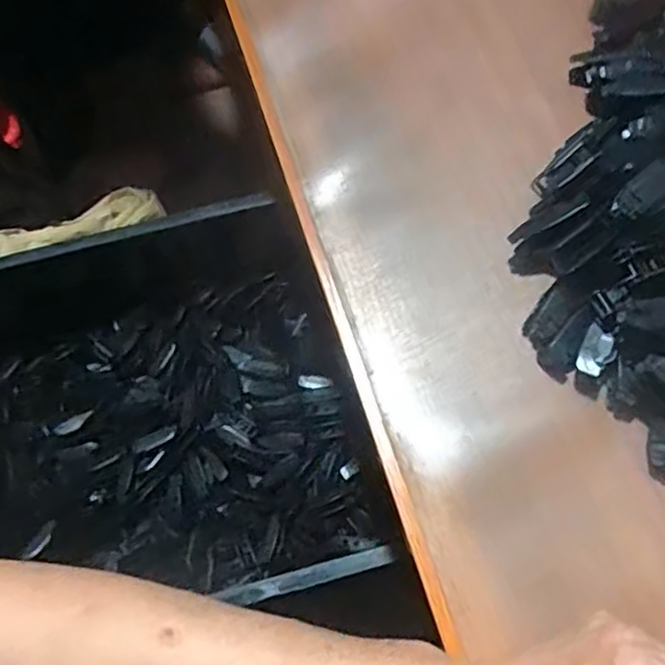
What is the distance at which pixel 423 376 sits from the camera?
1.232ft

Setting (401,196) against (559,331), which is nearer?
(559,331)

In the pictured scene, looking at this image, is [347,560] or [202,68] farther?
[202,68]

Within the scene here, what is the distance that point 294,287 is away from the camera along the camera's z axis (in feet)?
2.893

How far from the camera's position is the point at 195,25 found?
45.81 inches

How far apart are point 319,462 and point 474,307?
1.408 ft

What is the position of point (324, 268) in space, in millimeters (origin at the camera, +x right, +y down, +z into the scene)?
(-5, -39, 406)

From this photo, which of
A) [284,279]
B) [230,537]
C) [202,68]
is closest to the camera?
[230,537]

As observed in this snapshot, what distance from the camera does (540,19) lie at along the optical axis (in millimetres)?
480

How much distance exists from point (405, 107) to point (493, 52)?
0.258ft

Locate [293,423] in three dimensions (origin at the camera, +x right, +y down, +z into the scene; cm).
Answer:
(-4.5, 10.5, 80.0)

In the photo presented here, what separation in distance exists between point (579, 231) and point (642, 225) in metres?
0.032

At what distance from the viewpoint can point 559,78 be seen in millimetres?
450

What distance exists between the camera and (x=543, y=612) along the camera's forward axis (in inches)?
12.70

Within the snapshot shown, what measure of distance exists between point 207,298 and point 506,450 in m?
0.589

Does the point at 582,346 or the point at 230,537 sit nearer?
the point at 582,346

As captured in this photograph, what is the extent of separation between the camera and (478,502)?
349 mm

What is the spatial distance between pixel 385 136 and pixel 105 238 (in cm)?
46.9

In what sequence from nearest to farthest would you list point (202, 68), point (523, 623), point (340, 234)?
1. point (523, 623)
2. point (340, 234)
3. point (202, 68)

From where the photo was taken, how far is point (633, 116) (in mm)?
395

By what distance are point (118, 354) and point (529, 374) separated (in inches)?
25.40

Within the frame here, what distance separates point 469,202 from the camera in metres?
0.418

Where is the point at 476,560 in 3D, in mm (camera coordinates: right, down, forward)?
(71, 113, 337)
